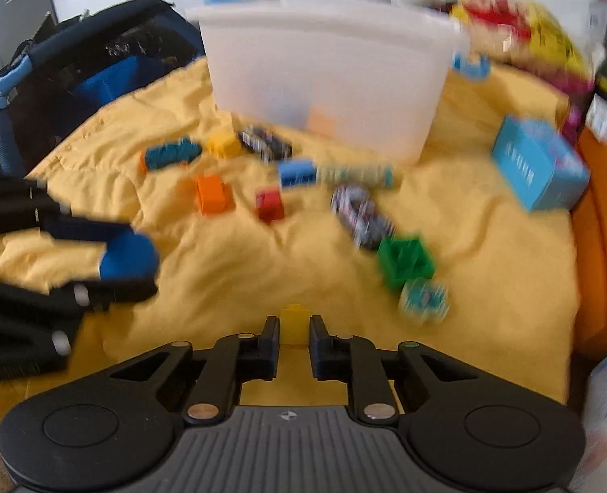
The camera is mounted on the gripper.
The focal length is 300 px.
(1) How much distance separates the camera from the white bin at (329, 75)? Measure in cm.
Solution: 23.2 centimetres
(2) So how far away from us is the point at (346, 221) in this picture? Measure in cm.
Solution: 22.7 centimetres
(3) How far from the camera would you say the small yellow brick at (294, 324) is? Measure in cm.
Solution: 13.0 centimetres
